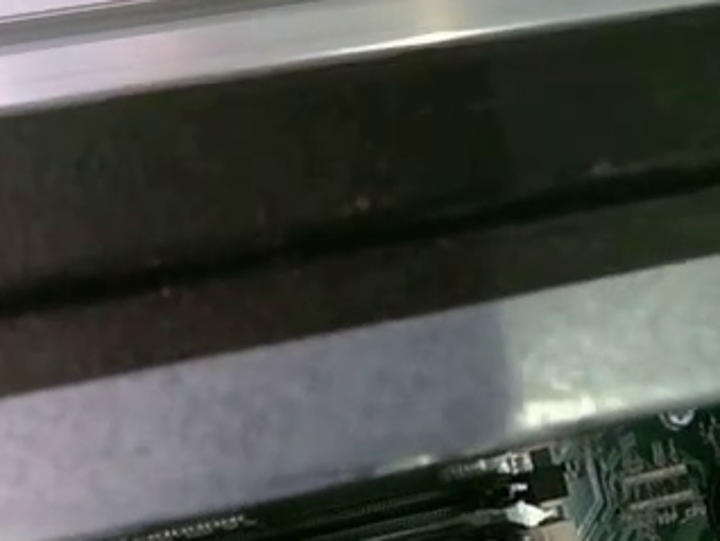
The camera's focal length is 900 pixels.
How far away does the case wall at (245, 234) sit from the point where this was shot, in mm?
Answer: 38 millimetres
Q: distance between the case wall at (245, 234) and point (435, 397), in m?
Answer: 0.011 metres
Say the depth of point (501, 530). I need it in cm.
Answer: 18.2 centimetres
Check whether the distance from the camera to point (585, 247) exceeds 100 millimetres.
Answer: Nope
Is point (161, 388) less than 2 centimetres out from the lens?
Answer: Nope
